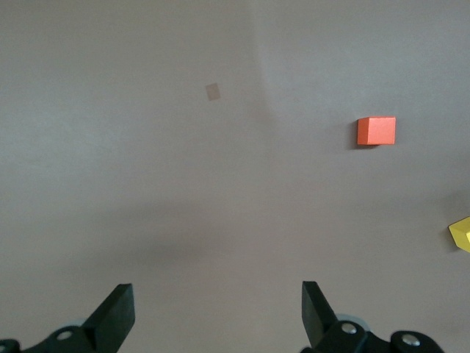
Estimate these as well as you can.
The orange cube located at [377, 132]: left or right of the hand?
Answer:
Right.
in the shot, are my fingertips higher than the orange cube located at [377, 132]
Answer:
No.
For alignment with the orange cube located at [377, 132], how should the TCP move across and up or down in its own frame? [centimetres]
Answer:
25.8 cm right, 11.7 cm up.
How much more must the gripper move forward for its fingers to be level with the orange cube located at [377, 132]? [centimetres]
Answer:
35.0 cm.
